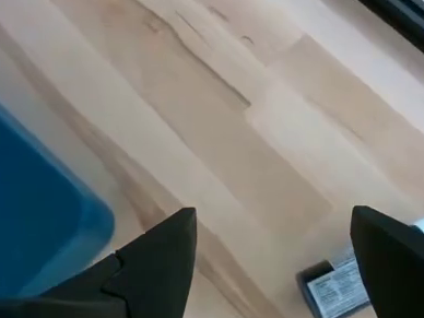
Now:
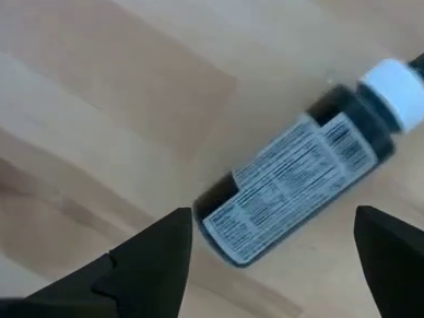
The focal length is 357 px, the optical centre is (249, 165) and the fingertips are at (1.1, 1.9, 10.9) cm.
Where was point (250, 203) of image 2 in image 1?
[341, 279]
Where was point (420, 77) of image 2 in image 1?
out of view
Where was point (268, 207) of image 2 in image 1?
[351, 284]
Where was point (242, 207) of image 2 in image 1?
[335, 279]
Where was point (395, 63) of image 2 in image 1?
out of view
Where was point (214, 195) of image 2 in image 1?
[316, 269]
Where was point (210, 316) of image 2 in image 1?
out of view
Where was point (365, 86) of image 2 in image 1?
[417, 227]
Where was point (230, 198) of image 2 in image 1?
[328, 273]
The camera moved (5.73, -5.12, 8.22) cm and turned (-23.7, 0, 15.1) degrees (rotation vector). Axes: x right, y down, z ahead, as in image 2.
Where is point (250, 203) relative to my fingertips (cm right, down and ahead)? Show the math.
Match in image 1: (341, 279)
Lens distortion: small
With the camera's turn undone = (341, 279) rotated by (23.7, 0, -15.1) degrees = (345, 102)
Parallax in y = 102 - 203 = -101 px
Pixels from centre = 102 - 165 = -63 px
Depth = (focal length * move down - pixels from centre * move ahead) / parallax = (357 * (-5.12) - (-63) * 8.22) / (-101) = (-1827.84 - (-517.86)) / (-101) = -1309.98 / (-101) = 13.0 cm
Right of the camera = (x - centre x) * depth / focal length = (250 - 249) * 13.0 / 357 = 0.0 cm
Down from the camera = (y - centre y) * depth / focal length = (203 - 165) * 13.0 / 357 = 1.4 cm
From the fingertips = (right, down, depth) - fingertips = (0.0, 1.4, 13.0) - (1.1, 1.9, 10.9) = (-1.1, -0.5, 2.1) cm
Between the fingers? no
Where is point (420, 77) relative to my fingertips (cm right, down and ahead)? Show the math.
Match in image 1: out of view, so can't triangulate
Depth ≈ 14.2 cm
Right of the camera = (x - centre x) * depth / focal length = (420 - 249) * 14.2 / 357 = 6.8 cm
Down from the camera = (y - centre y) * depth / focal length = (77 - 165) * 14.2 / 357 = -3.5 cm
From the fingertips = (right, down, depth) - fingertips = (6.8, -3.5, 14.2) - (1.1, 1.9, 10.9) = (5.7, -5.4, 3.3) cm
Between the fingers? no
